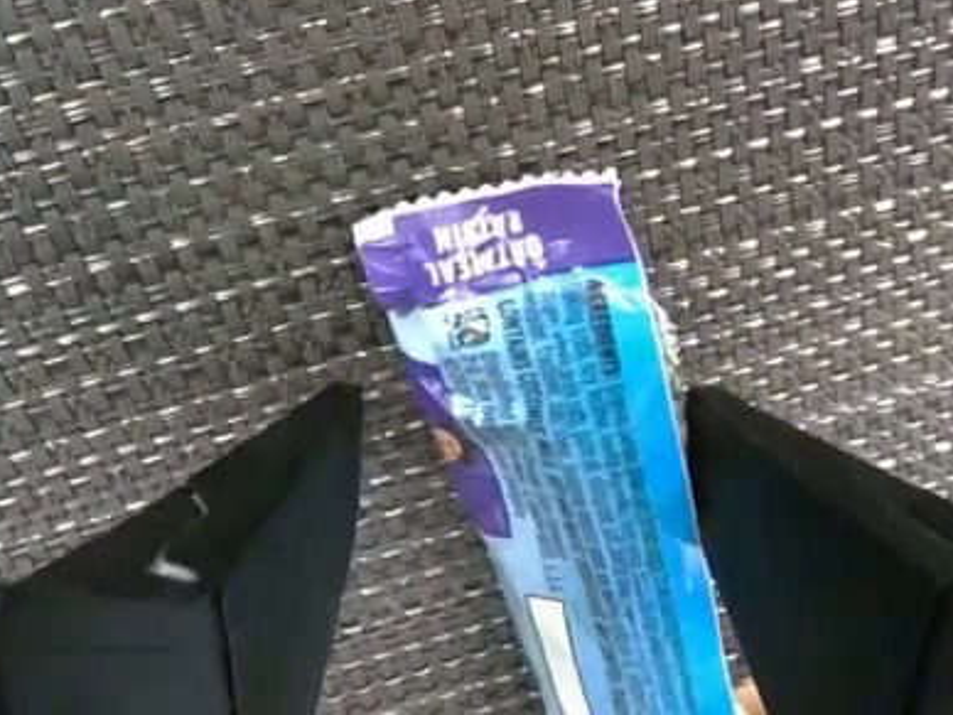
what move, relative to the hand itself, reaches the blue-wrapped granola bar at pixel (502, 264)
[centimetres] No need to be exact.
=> 0 left; 3 up; 2 back
